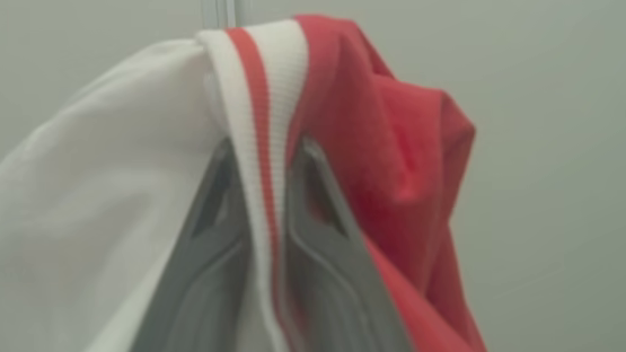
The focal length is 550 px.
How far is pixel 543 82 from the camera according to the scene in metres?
0.783

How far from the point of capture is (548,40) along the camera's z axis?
78.2 cm

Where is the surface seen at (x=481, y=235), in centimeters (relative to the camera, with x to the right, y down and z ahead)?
(22.2, 7.6, 76.1)

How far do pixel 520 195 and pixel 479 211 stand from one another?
0.066 m

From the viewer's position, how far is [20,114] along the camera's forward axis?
573mm

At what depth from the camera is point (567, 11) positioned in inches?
31.12

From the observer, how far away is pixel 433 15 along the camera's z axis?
72.8 centimetres

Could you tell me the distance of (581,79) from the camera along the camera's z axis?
2.627ft

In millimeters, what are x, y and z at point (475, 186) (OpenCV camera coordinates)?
(215, 12, 754)

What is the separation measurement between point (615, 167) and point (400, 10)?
39.4cm

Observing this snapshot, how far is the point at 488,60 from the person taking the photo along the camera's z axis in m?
0.755

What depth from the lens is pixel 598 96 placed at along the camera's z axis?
2.659ft

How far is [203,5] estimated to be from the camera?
0.628 m

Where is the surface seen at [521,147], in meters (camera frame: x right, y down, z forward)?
(0.286, -0.042, 0.776)
